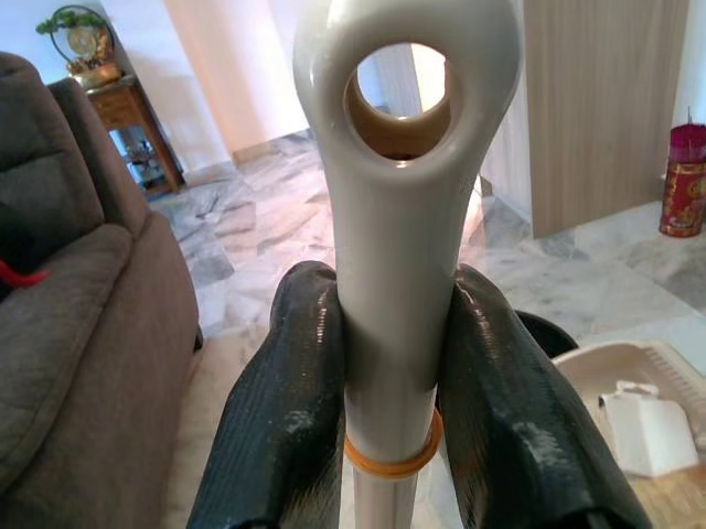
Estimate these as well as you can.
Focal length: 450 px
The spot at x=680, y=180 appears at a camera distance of 1141 mm.
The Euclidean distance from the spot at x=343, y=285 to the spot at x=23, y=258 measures 1032 mm.
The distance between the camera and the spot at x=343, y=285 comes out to 77 mm.
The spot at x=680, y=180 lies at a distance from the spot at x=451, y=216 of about 1351 mm.
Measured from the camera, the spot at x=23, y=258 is 878 mm away.
